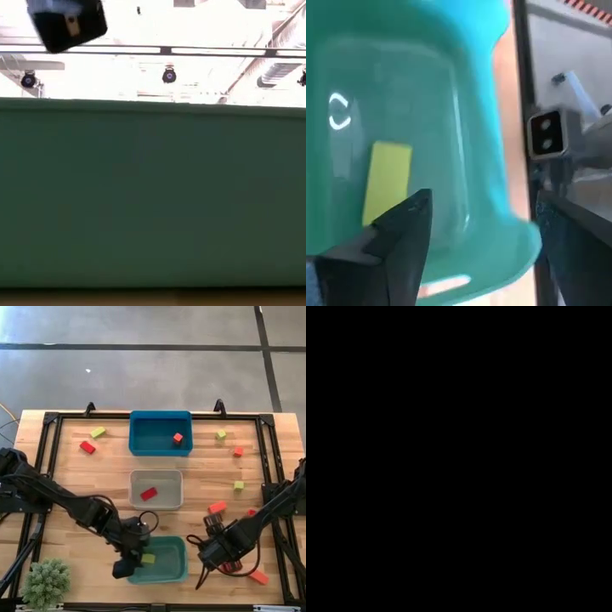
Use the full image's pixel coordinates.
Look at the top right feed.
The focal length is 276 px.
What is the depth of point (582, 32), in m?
1.743
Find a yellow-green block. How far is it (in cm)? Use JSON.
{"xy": [386, 182], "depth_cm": 20.3}
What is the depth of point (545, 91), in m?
1.504
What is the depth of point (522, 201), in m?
0.274
